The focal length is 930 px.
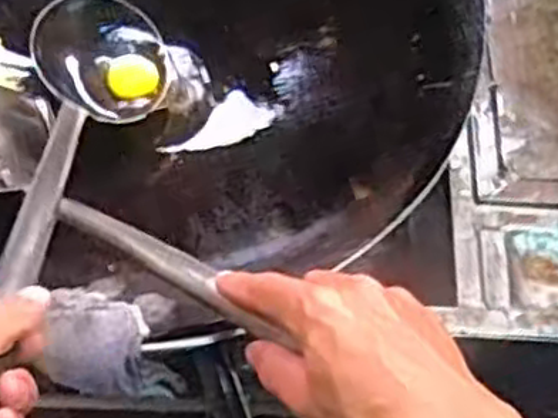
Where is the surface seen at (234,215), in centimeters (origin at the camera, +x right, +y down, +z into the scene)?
(-3.3, 0.4, 67.8)

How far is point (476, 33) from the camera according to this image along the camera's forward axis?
65.2 centimetres

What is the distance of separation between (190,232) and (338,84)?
16.7cm

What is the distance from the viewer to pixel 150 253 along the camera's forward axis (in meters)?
0.547

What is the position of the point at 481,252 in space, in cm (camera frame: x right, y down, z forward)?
(14.7, 3.0, 68.3)

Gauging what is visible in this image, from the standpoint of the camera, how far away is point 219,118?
2.455 ft

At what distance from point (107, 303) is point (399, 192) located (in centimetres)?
20.6

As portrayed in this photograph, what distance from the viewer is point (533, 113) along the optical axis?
0.735 m

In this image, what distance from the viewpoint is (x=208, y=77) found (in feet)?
2.486

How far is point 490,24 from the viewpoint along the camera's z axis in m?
0.774

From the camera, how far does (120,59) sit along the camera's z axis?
0.721 m

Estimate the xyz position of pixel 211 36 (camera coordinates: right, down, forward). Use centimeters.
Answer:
(-5.8, -14.7, 77.5)

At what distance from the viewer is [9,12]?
0.742 metres

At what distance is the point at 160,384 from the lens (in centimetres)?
55.4
